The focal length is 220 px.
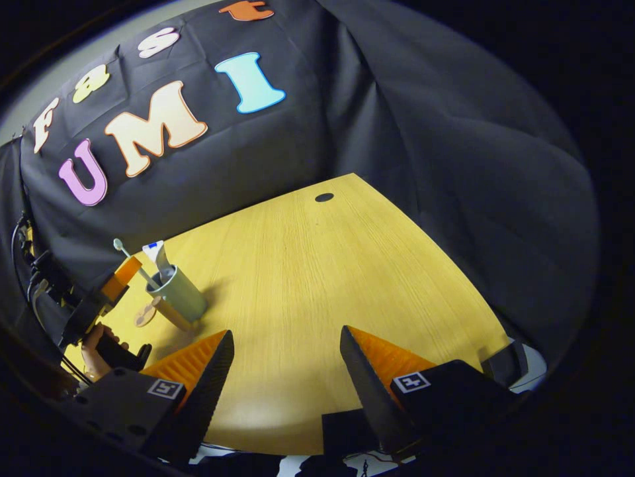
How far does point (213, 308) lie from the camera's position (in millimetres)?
326

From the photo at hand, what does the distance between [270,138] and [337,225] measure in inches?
17.26

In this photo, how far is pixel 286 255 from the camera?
1.354ft

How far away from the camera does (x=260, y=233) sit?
52.4 cm

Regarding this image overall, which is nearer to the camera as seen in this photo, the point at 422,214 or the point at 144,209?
the point at 144,209

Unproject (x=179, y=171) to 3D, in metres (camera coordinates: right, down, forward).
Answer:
(-0.485, -0.286, 0.617)

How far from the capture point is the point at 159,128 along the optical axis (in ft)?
1.650

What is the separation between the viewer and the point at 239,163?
661mm

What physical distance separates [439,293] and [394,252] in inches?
4.70

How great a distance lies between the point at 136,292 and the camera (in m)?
0.424

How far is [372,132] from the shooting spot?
0.695 meters

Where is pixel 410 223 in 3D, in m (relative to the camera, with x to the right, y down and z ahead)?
(0.193, -0.035, 0.409)

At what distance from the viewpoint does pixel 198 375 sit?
0.246 feet

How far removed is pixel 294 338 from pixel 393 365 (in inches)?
7.23

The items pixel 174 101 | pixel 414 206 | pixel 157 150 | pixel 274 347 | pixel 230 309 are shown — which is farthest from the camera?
pixel 414 206

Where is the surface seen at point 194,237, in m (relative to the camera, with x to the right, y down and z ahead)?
(-0.419, -0.007, 0.642)

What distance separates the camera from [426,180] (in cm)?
75.5

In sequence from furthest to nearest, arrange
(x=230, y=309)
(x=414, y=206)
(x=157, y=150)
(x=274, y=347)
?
(x=414, y=206), (x=157, y=150), (x=230, y=309), (x=274, y=347)

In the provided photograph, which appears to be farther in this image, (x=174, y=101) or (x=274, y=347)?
(x=174, y=101)

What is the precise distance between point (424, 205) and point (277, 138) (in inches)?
26.29

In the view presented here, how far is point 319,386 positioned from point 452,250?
0.890 metres

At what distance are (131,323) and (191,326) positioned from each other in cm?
21.3

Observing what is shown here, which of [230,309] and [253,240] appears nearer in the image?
[230,309]
